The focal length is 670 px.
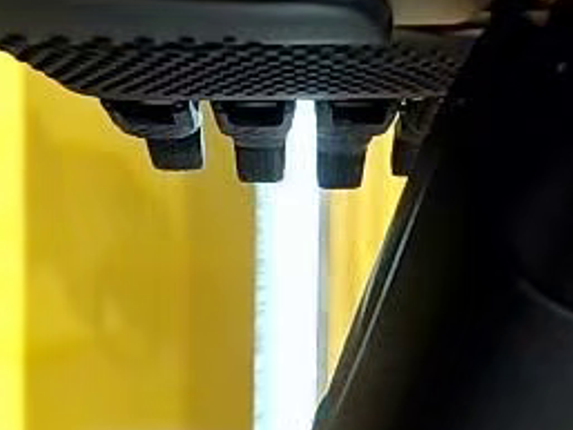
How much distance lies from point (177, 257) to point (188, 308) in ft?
0.198

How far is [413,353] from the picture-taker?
0.262ft

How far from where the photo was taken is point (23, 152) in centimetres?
56.2

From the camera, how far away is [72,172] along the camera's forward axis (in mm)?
603

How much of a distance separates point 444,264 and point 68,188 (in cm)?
56.8

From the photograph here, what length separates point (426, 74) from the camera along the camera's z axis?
0.302 ft

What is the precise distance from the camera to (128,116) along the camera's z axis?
4.89 inches

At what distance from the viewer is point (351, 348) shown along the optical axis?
0.091 metres

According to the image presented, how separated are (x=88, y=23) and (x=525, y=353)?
0.192ft

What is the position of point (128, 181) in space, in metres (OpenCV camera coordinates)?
(-0.152, -0.032, 0.658)

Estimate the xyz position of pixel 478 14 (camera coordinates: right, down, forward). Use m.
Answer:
(0.020, -0.020, 0.069)

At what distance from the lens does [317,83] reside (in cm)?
9.9

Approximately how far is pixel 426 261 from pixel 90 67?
1.95 inches

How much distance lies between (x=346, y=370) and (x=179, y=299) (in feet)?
2.135

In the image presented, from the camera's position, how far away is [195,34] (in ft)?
0.249

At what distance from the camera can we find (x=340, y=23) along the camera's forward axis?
70 millimetres

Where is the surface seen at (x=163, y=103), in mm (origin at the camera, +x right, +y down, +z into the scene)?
(-20, -18, 109)
